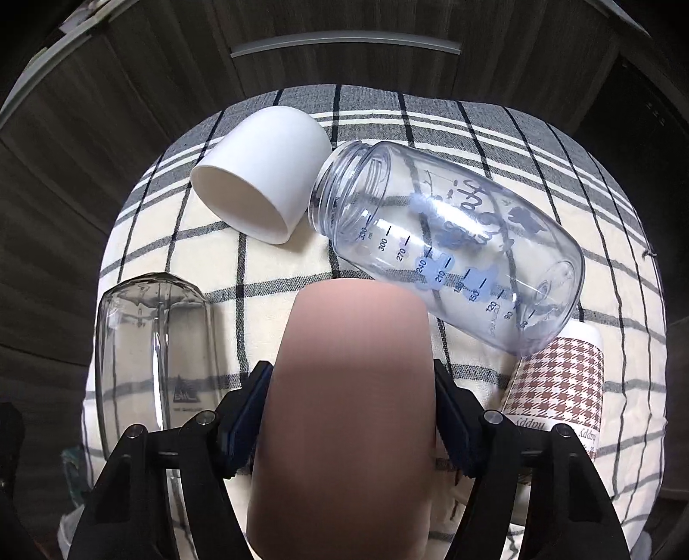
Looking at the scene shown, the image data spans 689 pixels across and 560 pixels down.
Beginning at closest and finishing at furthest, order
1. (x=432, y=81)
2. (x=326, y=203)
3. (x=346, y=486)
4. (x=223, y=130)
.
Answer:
(x=346, y=486)
(x=326, y=203)
(x=223, y=130)
(x=432, y=81)

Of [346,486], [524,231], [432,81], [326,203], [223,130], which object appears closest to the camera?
[346,486]

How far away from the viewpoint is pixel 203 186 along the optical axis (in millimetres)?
123

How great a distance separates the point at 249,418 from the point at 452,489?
11.7cm

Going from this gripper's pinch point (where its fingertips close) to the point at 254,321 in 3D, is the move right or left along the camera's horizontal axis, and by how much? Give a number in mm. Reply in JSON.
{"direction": "left", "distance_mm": 56}

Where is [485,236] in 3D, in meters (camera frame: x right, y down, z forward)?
(0.051, -0.022, 0.087)

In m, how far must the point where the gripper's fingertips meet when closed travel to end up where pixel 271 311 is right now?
0.06

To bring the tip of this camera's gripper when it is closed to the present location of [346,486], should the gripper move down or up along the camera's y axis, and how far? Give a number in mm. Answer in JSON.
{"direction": "down", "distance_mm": 17}

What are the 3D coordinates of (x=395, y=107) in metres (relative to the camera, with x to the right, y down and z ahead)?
(0.044, -0.176, 0.201)

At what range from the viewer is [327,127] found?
19.5 centimetres

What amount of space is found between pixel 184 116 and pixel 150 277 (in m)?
0.94

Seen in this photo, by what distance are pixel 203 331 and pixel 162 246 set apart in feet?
0.29

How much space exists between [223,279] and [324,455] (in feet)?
0.42

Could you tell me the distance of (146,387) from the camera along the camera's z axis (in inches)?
5.30

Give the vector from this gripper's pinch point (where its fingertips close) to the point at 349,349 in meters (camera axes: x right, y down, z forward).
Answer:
(-0.001, -0.020, -0.047)

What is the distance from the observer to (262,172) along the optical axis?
106 mm

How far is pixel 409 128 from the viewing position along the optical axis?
0.19 m

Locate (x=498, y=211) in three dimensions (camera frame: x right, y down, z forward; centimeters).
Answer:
(5.8, -3.3, 8.8)

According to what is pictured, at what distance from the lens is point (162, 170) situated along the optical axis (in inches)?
7.73

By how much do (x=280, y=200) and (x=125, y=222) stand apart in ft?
0.64

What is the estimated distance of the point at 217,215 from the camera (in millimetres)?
155

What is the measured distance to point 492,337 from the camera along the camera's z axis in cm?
9.9

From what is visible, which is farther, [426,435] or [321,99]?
[321,99]

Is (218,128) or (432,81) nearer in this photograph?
(218,128)

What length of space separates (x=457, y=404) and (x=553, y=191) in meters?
0.21

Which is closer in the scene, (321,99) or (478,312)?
(478,312)

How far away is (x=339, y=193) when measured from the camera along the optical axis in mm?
104
